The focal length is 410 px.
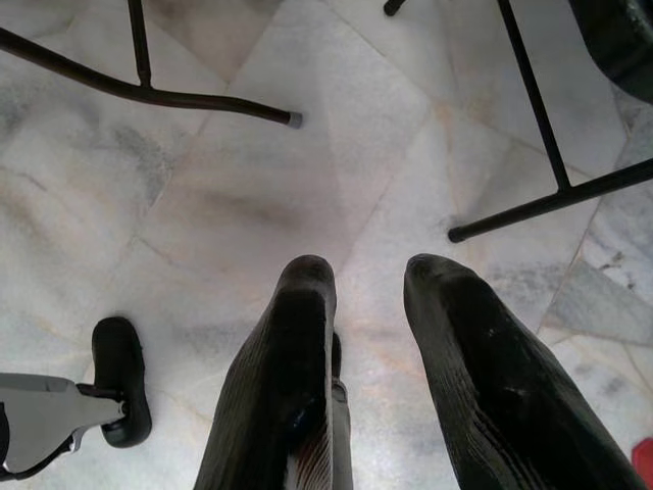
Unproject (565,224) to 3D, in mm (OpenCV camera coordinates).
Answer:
(390, -28, 673)

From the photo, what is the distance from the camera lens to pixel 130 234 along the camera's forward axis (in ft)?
2.176

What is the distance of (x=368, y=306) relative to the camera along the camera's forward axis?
64.7cm

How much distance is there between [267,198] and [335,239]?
0.127m

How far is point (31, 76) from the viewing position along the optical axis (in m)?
0.702

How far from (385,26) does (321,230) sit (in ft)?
1.220

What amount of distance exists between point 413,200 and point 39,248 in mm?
609

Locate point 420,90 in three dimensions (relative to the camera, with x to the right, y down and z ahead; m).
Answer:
(0.157, -0.253, 0.693)

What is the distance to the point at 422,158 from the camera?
67.7 centimetres

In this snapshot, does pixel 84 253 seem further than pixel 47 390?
Yes

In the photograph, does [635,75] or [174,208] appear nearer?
[635,75]

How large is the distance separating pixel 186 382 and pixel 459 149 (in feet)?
1.874

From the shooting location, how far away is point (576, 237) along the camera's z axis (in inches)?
26.43

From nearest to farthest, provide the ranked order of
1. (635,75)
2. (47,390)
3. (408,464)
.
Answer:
(635,75) → (47,390) → (408,464)

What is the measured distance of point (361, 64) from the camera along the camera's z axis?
2.291 ft

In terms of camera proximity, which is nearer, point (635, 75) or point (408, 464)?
point (635, 75)

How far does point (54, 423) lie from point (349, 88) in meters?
0.610

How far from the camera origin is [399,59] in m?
0.700

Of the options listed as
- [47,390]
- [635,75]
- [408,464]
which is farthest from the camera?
[408,464]

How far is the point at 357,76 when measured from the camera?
696 millimetres

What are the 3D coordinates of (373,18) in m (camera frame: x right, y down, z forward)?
(0.081, -0.383, 0.711)

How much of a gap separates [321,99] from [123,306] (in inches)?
18.21

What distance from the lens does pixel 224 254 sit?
0.658 m
